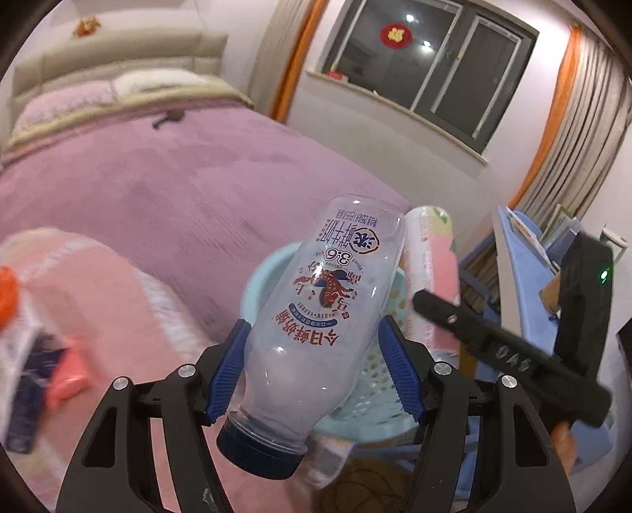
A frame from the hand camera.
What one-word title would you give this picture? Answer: Tidying
Using depth, how far is the purple cover @ (158, 190) from the point @ (431, 272)? Answer: From the purple cover @ (158, 190) to the point @ (431, 272) it is 69.4 cm.
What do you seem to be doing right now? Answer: I seem to be moving an empty plastic bottle, perhaps to or from the basket behind it.
Are the camera and the light blue perforated basket @ (253, 284) less than 50 cm apart? Answer: yes
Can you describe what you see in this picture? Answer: My black gripper with blue pads is holding an empty clear plastic bottle with a dark cap, in a bedroom with a purple-covered bed, a light blue basket, a window and a blue desk or chair area.
Calculate the distance from the light blue perforated basket @ (253, 284) to point (251, 90). Answer: Point (251, 90) lies at a distance from the light blue perforated basket @ (253, 284) of about 255.8 cm.
